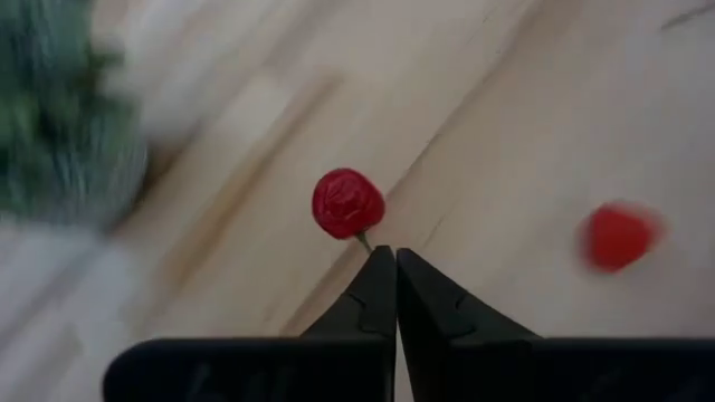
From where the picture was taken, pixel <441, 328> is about 6 centimeters away.
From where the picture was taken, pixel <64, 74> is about 17 centimeters away.
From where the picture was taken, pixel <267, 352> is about 3 centimeters away.
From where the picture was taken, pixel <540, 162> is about 18 centimeters away.
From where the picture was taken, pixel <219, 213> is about 22 centimeters away.
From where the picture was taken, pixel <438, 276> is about 8 centimeters away.
